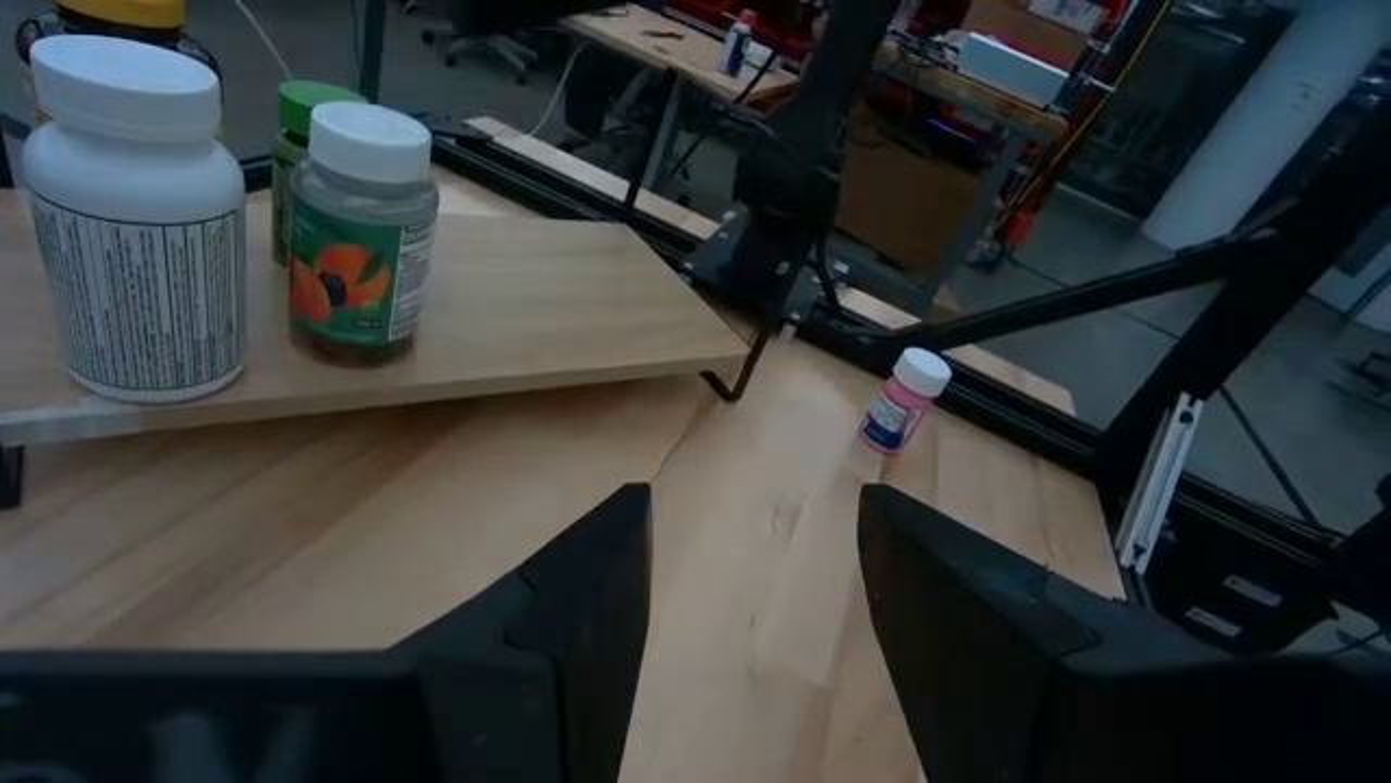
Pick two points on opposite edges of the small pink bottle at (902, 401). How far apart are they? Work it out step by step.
Actual size ≈ 8.2 cm
Opposite edges: (873, 446), (934, 356)
Size in pixels = √((934 − 873)² + (446 − 356)²) = 109 px
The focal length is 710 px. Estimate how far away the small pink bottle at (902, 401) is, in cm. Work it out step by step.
Distance = focal length × actual size ÷ size in pixels = 710 × 8.2 ÷ 109 = 53.4 cm
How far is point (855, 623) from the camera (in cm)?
39.4
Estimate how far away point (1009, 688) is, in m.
0.066
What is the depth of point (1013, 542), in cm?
51.0
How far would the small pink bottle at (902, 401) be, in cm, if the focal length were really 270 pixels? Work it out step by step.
Distance = focal length × actual size ÷ size in pixels = 270 × 8.2 ÷ 109 = 20.3 cm
